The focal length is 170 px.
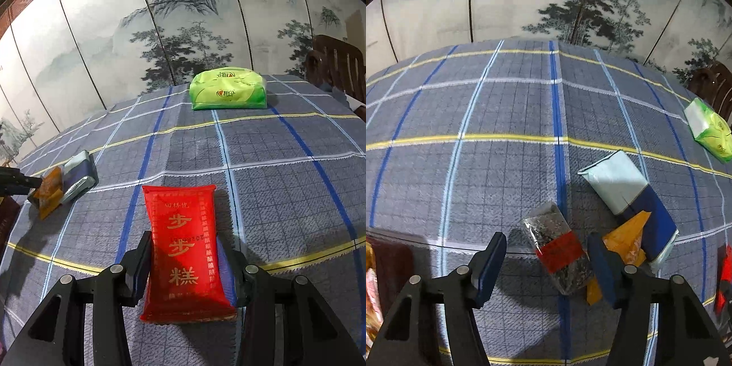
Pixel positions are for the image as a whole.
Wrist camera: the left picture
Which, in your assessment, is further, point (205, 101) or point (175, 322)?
point (205, 101)

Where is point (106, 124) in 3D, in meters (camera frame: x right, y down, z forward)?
(-0.202, -0.157, 0.407)

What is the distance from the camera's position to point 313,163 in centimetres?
15.2

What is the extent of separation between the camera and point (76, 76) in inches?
32.20

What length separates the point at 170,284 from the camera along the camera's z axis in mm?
87

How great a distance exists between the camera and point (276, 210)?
5.16 inches

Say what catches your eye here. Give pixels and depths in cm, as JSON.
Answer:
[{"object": "checked worktop", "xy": [281, 183], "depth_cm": 14.8}, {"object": "red snack bag", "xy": [185, 254], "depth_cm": 10.0}]

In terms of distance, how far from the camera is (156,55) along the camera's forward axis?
0.774 m

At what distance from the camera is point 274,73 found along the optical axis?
2.758 ft

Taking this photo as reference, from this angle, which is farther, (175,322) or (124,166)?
(124,166)

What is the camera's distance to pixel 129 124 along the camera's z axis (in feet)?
1.148

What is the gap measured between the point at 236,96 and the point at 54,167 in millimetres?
417

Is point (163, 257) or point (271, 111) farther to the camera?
point (271, 111)

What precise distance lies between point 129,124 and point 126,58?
30.31 inches

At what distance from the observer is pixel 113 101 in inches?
38.92

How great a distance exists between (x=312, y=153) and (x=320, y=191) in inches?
2.33

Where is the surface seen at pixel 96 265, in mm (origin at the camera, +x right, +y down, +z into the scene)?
(-83, 77, 137)

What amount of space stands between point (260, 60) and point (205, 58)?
1.148ft
